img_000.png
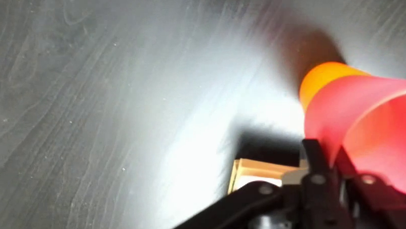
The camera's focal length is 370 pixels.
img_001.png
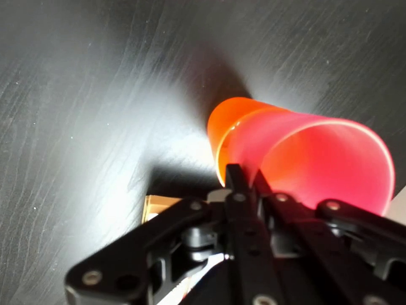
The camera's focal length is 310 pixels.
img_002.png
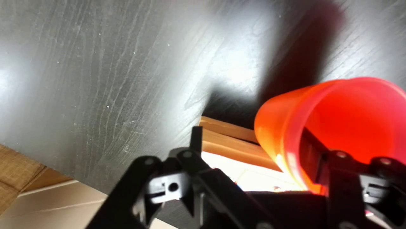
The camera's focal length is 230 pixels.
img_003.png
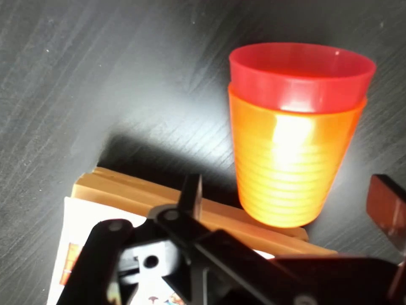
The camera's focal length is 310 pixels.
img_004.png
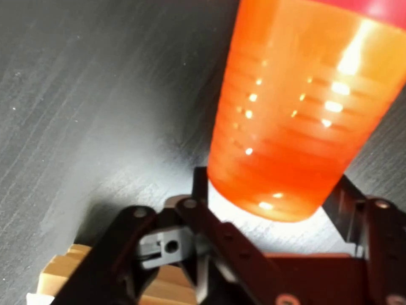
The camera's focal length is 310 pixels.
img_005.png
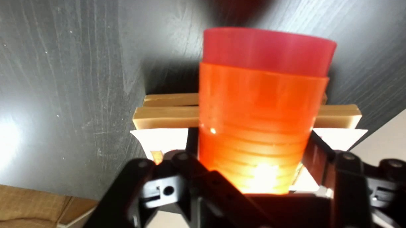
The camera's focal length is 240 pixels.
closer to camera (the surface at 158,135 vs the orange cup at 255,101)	orange cup at 255,101
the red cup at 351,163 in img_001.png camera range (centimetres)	18.1
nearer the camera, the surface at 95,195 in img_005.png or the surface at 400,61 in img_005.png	surface at 400,61 in img_005.png
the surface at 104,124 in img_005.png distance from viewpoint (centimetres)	28.5
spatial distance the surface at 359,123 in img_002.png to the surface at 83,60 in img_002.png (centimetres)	25.5
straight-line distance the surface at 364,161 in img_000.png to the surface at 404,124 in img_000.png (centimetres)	3.3
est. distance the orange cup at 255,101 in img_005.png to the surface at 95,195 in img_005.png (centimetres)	39.2
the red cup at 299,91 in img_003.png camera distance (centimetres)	14.0
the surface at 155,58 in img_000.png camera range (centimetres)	34.1
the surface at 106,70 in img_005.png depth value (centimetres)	23.0
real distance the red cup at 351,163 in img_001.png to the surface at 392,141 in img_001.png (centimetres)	21.2
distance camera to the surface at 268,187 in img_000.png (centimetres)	11.8
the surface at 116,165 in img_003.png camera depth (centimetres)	24.0
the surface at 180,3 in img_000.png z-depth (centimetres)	32.3
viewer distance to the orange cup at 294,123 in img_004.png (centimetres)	10.8
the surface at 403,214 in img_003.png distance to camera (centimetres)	12.2
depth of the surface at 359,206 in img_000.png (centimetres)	11.1
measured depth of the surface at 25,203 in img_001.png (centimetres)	29.9
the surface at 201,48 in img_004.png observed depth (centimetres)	16.6
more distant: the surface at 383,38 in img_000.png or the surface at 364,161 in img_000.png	surface at 383,38 in img_000.png
